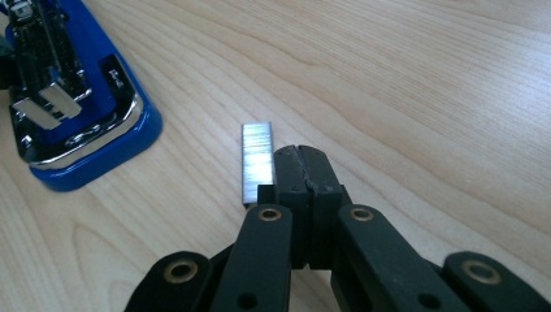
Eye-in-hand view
- Tell me how far into the scene point column 194, row 112 sits, measured from the camera.
- 138 mm
- which is nearer, point column 384, row 168 or point column 293, row 63
- point column 384, row 168
- Give the 3D distance separating point column 286, row 182 and point column 277, row 206.
- 8 mm
- If you stretched a string from point column 325, row 31 straight to point column 384, row 168, how long would it be?
- 88 mm
- Say the depth of point column 299, row 243.
- 79 mm
